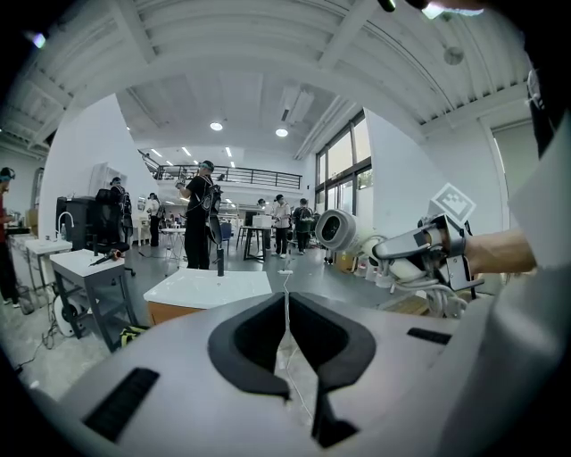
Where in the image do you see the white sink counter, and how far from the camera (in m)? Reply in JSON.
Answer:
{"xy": [210, 288], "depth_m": 0.620}

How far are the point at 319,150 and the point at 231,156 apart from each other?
190.67 inches

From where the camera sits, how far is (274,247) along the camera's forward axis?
4450mm

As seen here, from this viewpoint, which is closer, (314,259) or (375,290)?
(375,290)

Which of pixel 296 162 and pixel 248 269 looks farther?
pixel 296 162

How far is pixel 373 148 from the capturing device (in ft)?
7.950

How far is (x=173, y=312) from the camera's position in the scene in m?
0.437

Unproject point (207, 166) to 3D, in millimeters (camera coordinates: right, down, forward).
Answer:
(-1104, -881, 1673)

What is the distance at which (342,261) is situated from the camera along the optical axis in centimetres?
242.7

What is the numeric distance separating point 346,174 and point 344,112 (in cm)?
193.7

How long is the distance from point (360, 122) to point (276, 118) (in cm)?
345.0

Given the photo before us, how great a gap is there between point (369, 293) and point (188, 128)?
8.710 metres

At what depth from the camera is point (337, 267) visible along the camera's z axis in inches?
101.30

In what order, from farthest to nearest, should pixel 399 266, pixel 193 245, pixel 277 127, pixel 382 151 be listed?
pixel 277 127, pixel 382 151, pixel 193 245, pixel 399 266

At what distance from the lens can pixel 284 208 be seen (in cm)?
351.4

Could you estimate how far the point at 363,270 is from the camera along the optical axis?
6.899ft

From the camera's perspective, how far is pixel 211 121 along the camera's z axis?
15.385 ft

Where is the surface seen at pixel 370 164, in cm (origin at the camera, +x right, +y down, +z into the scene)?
(213.0, -157.6, 283.6)
